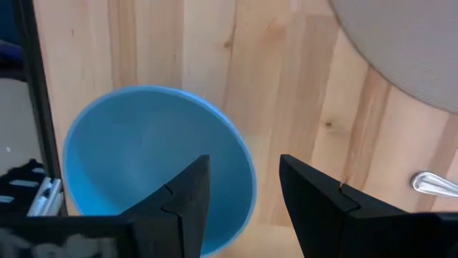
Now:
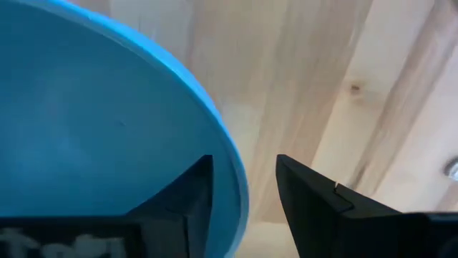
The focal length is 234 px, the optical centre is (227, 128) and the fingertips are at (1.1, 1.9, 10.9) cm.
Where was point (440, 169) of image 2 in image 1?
[406, 182]
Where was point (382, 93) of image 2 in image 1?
[347, 126]
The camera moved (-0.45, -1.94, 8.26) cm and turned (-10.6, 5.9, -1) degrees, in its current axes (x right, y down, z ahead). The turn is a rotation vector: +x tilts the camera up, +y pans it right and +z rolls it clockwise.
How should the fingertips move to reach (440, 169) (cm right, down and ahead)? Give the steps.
In image 1: (406, 182)
Lens distortion: small
Without the rotation = (406, 182) rotated by (10.6, -5.9, 1) degrees = (366, 138)
Disparity in x = 366 − 440 = -74 px
Pixels from centre = 366 − 227 = 139 px
Depth = (focal length × move right − pixels from centre × move ahead) / disparity = (234 × (-0.45) − 139 × 8.26) / (-74) = (-105.3 − 1148.14) / (-74) = -1253.44 / (-74) = 16.9 cm
Right of the camera ≈ 15.6 cm
Down from the camera ≈ 3.0 cm
Offset = (right, down, depth) − fingertips = (15.6, 3.0, 16.9) − (1.1, 1.9, 10.9) = (14.5, 1.1, 6.0) cm
Between the fingers? no
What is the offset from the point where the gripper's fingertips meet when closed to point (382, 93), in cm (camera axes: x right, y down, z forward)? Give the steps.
In image 1: (347, 126)
Lens distortion: small
Without the rotation = (347, 126) rotated by (10.6, -5.9, 1) degrees = (320, 85)
Disparity in x = 320 − 382 = -62 px
Pixels from centre = 320 − 227 = 93 px
Depth = (focal length × move right − pixels from centre × move ahead) / disparity = (234 × (-0.45) − 93 × 8.26) / (-62) = (-105.3 − 768.18) / (-62) = -873.48 / (-62) = 14.1 cm
Right of the camera ≈ 9.5 cm
Down from the camera ≈ -2.1 cm
Offset = (right, down, depth) − fingertips = (9.5, -2.1, 14.1) − (1.1, 1.9, 10.9) = (8.4, -4.0, 3.2) cm
Between the fingers? no
